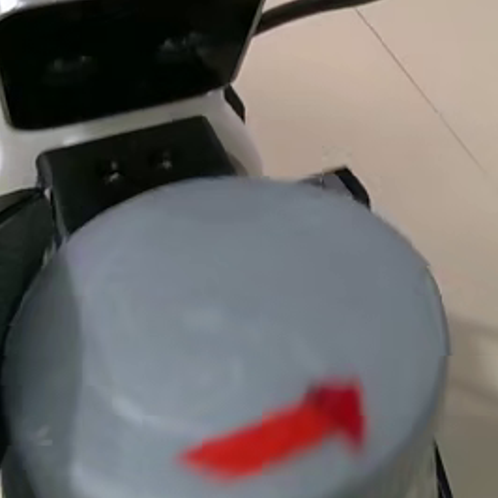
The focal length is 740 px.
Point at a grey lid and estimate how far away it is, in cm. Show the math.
Pixel: (190, 315)
Endpoints: (6, 370), (444, 370)
Size in the image = 444 - 6 = 438 px
Actual size ~ 4.7 cm
Depth = focal length * actual size / size in the image = 740 * 4.7 / 438 = 7.9 cm
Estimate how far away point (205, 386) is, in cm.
7.0
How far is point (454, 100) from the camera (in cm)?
44.2
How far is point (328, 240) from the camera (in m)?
0.085
